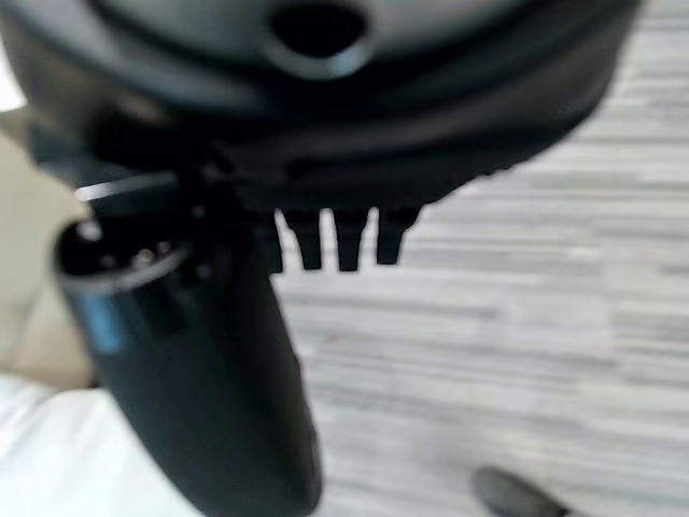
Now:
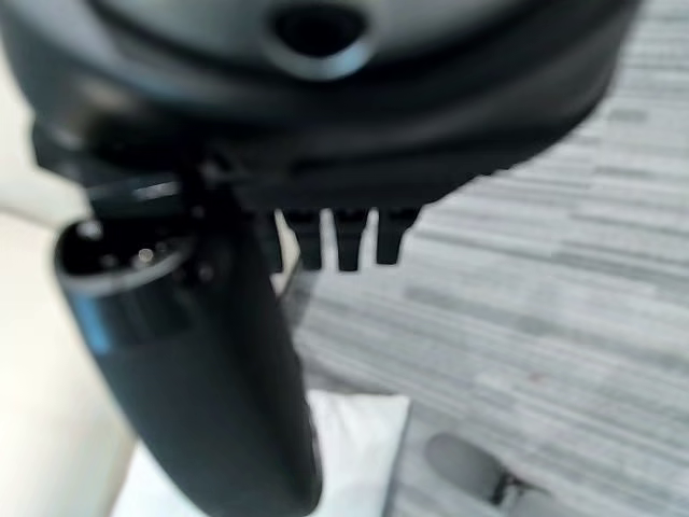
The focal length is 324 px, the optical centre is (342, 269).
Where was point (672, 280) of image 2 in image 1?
[432, 253]
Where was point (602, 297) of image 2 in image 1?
[391, 274]
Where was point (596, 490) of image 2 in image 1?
[398, 420]
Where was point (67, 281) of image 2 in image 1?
on the gripper
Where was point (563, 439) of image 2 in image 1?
[373, 387]
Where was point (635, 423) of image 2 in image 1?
[418, 361]
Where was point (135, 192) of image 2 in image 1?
on the gripper
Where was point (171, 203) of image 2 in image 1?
on the gripper
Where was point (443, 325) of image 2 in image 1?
hidden
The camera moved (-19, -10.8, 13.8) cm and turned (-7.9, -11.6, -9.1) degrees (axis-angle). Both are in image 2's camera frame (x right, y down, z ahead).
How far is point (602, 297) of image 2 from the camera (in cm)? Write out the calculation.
Same point in image 1: (391, 274)
Lens distortion: small
Without the rotation = (391, 274) rotated by (7.9, 11.6, 9.1) degrees = (464, 242)
Disparity in x = 464 − 602 = -138 px
Pixels from centre = 464 − 342 = 122 px
Depth = (focal length × move right − pixels from centre × move ahead) ÷ disparity = (324 × (-19) − 122 × 13.8) ÷ (-138) = (-6156 − 1683.6) ÷ (-138) = -7839.6 ÷ (-138) = 56.8 cm
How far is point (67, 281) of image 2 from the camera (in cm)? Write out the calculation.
Same point in image 1: it moves with the camera, so can't triangulate
Depth by eye ≈ 6.1 cm
